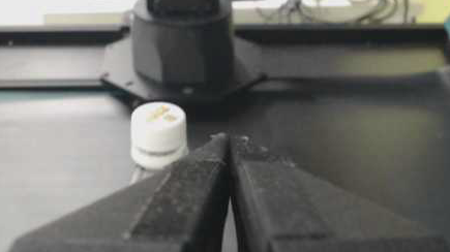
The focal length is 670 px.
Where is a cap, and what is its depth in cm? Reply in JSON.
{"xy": [158, 133], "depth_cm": 37.7}
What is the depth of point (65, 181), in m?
0.69
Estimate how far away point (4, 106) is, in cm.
83.4
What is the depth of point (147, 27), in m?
0.82
